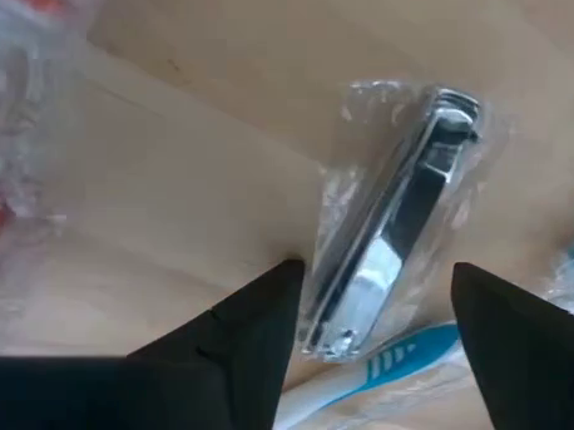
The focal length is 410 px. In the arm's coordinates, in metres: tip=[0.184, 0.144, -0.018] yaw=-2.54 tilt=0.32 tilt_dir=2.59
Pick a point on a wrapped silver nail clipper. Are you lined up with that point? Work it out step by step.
Wrapped silver nail clipper: pixel (385, 236)
Going straight down, the gripper lands at: (383, 276)
Gap right in the image ≈ -0.004 m
Gap up in the image ≈ 0.027 m
Image right, in the arm's axes = (cos(yaw), sin(yaw)) = (cos(-2.54), sin(-2.54)) = (-0.824, -0.566)
Image up, in the arm's axes = (-sin(yaw), cos(yaw)) = (0.566, -0.824)
Move = gap right × image right + gap up × image up = -0.004 × (-0.824, -0.566) + 0.027 × (0.566, -0.824) = (0.019, -0.020) m
Target = tip + move = (0.184, 0.144) + (0.019, -0.020) = (0.203, 0.124) m
Length of the move = √(0.019² + (-0.020)²) = 0.028 m
Lined up (within 0.02 m)? 0.028 ≥ 0.02, so no
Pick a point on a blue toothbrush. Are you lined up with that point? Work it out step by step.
Blue toothbrush: pixel (404, 352)
Going straight down, the gripper lands at: (383, 276)
Gap right in the image ≈ 0.004 m
Gap up in the image ≈ -0.017 m
Image right, in the arm's axes = (cos(yaw), sin(yaw)) = (cos(-2.54), sin(-2.54)) = (-0.824, -0.566)
Image up, in the arm's axes = (-sin(yaw), cos(yaw)) = (0.566, -0.824)
Move = gap right × image right + gap up × image up = 0.004 × (-0.824, -0.566) + (-0.017) × (0.566, -0.824) = (-0.013, 0.012) m
Target = tip + move = (0.184, 0.144) + (-0.013, 0.012) = (0.171, 0.156) m
Length of the move = √((-0.013)² + 0.012²) = 0.018 m
Lined up (within 0.02 m)? 0.018 < 0.02, so yes
